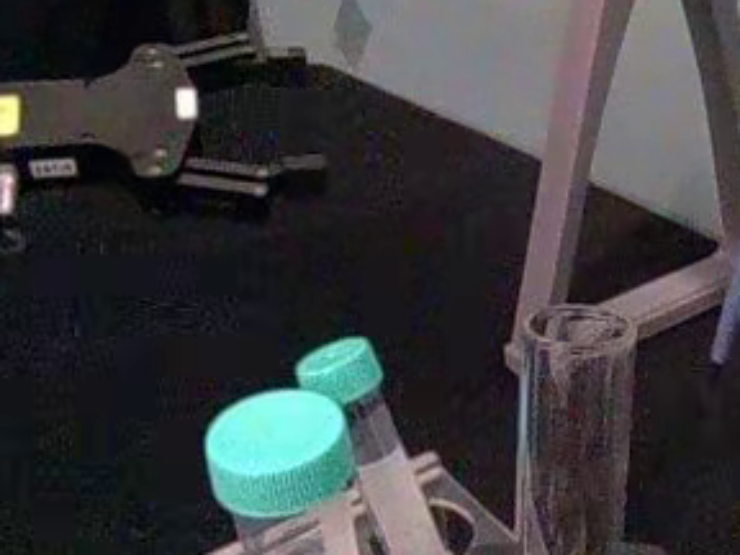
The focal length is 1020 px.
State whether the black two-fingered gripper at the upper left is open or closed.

The gripper is open, with its two fingers spread apart.

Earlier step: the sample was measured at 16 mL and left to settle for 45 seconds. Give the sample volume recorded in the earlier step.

16 mL

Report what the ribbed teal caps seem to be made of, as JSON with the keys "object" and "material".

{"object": "teal caps", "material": "plastic"}

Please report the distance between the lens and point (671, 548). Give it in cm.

Looks like 37.0 cm.

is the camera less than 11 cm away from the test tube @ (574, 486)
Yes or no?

No.

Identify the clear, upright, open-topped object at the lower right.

It is a clear tube, like a large test tube or cylinder.

